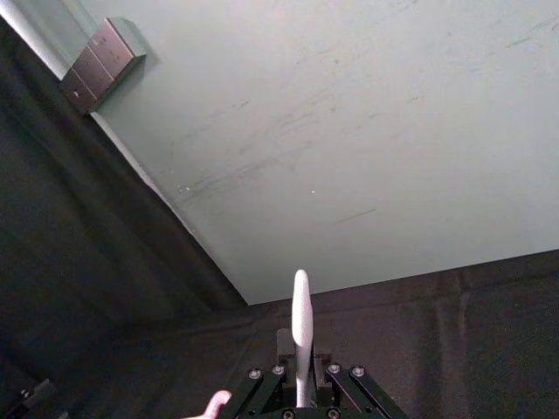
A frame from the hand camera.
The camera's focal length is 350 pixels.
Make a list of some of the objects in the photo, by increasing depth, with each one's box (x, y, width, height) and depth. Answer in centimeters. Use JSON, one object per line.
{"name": "black curtain", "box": [37, 251, 522, 168], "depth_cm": 29.6}
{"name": "black curtain", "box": [0, 20, 245, 367], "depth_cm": 88.7}

